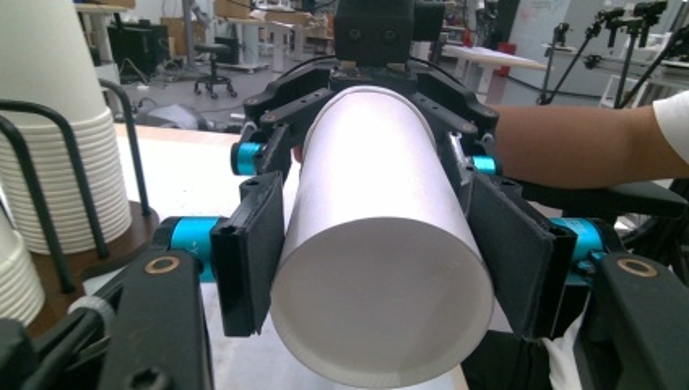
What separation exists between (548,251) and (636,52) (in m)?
2.02

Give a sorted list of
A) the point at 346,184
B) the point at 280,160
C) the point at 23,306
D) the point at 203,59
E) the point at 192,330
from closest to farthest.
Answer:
the point at 192,330, the point at 346,184, the point at 280,160, the point at 23,306, the point at 203,59

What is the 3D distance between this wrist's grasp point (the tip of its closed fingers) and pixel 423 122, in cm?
7.3

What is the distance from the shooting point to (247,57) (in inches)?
169.29

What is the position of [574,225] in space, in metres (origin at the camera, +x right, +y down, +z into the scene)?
(0.054, 0.007, 0.083)

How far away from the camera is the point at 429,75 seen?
0.651ft

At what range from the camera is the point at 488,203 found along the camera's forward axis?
9.5 cm

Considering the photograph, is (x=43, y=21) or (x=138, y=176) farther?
(x=138, y=176)

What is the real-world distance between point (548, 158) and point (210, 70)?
12.549 ft

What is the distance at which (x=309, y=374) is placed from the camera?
0.21 m

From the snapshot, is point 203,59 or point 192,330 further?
point 203,59

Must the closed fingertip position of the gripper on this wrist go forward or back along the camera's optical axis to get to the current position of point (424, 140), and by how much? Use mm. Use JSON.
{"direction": "forward", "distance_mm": 23}

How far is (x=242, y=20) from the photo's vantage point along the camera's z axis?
7.853 ft

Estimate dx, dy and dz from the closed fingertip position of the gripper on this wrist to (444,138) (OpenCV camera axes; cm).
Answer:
(3.8, -3.4, 5.5)

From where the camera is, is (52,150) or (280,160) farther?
(52,150)

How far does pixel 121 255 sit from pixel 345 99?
0.734 feet

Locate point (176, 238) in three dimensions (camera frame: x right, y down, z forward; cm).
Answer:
(-3.9, 1.0, 8.2)

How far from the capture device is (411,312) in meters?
0.09

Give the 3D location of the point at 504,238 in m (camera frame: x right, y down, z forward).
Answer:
(0.039, 0.011, 0.087)

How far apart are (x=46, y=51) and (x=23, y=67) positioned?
1.6cm

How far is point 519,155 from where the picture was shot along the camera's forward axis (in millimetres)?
353

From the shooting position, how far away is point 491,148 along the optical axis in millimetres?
166

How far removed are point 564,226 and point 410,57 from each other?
0.16 meters

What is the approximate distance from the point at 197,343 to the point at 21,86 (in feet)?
0.84

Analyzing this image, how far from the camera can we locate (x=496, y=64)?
261.9cm

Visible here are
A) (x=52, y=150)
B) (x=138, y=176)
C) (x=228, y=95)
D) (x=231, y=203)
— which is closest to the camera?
(x=52, y=150)

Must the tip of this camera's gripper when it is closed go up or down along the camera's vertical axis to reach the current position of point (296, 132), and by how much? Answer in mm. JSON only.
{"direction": "up", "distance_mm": 40}
